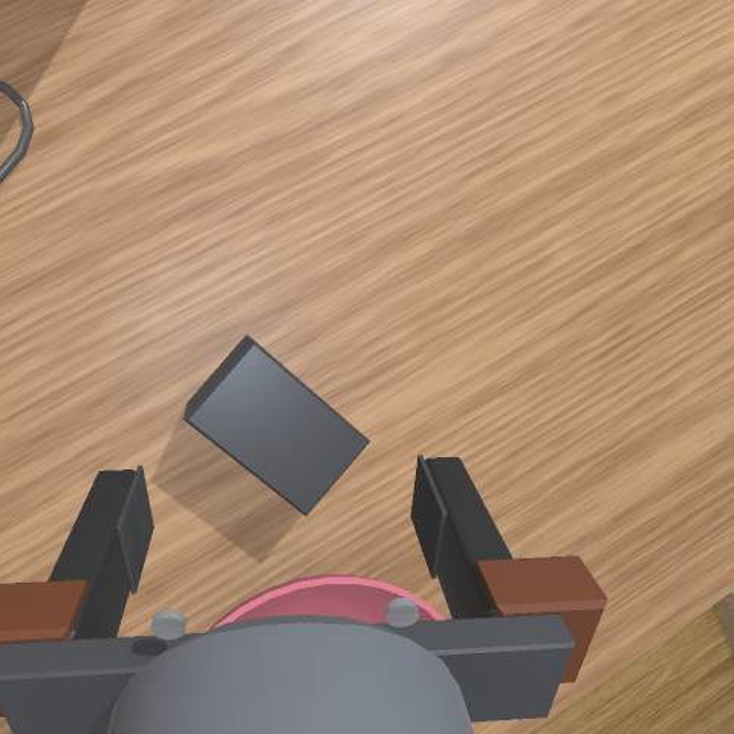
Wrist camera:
What lateral and vertical jog brings the TCP onto the line toward the point at (34,254) (centimetres)? No need to be exact. Don't use digits.
ten centimetres left, three centimetres up
Should the hand be moved left or right to match up with the point at (532,376)?
right
How distant is the block at (274,425) from the gripper fingertips (centimetres)? No need to be exact. Don't use digits.
eight centimetres
The point at (34,254) is how far from the camera (centimetres)? No need to be exact. Don't use digits.
twenty-two centimetres
In the approach direction, what's the distance between the fingertips and the point at (532,376) (centimetres)? No need to be exact. Don't use digits.
thirteen centimetres
